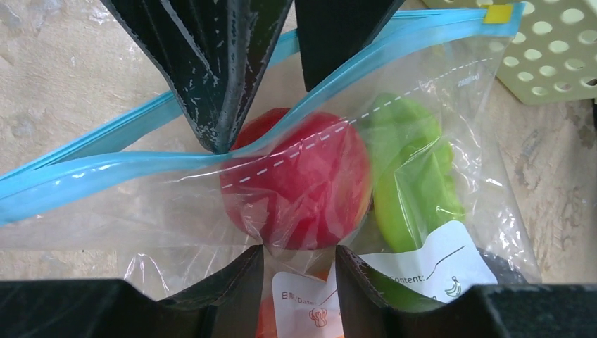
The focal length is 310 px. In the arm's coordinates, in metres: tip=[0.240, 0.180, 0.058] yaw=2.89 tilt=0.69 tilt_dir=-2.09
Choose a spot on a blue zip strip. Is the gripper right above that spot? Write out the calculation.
Blue zip strip: pixel (51, 186)
Spot straight below the gripper: (299, 248)
Offset right in the picture: about -0.080 m
Offset up in the picture: about 0.037 m
Picture right, in the arm's axes = (cos(yaw), sin(yaw)) = (cos(2.89), sin(2.89)) = (-0.969, 0.249)
Picture up, in the arm's axes = (-sin(yaw), cos(yaw)) = (-0.249, -0.969)
Move = offset right * picture right + offset up * picture up = -0.080 * (-0.969, 0.249) + 0.037 * (-0.249, -0.969) = (0.068, -0.056) m
New position = tip + move = (0.240, 0.180) + (0.068, -0.056) = (0.308, 0.124) m
Length of the move = sqrt(0.068^2 + (-0.056)^2) = 0.088 m
Lined up (within 0.02 m)? 0.088 >= 0.02, so no
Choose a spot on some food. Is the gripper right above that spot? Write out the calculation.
Food: pixel (297, 190)
Spot straight below the gripper: (299, 248)
Offset right in the picture: about -0.005 m
Offset up in the picture: about 0.031 m
Picture right, in the arm's axes = (cos(yaw), sin(yaw)) = (cos(2.89), sin(2.89)) = (-0.969, 0.249)
Picture up, in the arm's axes = (-sin(yaw), cos(yaw)) = (-0.249, -0.969)
Move = offset right * picture right + offset up * picture up = -0.005 * (-0.969, 0.249) + 0.031 * (-0.249, -0.969) = (-0.003, -0.031) m
New position = tip + move = (0.240, 0.180) + (-0.003, -0.031) = (0.237, 0.149) m
Length of the move = sqrt((-0.003)^2 + (-0.031)^2) = 0.031 m
Lined up (within 0.02 m)? 0.031 >= 0.02, so no
